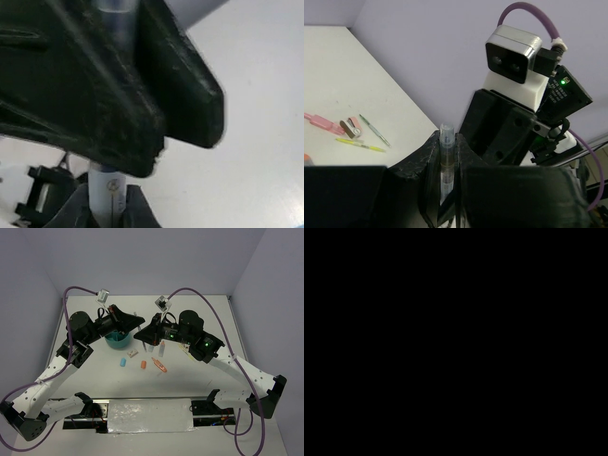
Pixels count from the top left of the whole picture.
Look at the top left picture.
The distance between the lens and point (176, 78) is 0.091m.
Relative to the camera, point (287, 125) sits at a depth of 0.556m.
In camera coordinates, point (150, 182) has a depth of 0.605m.
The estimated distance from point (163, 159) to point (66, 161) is 0.177m.
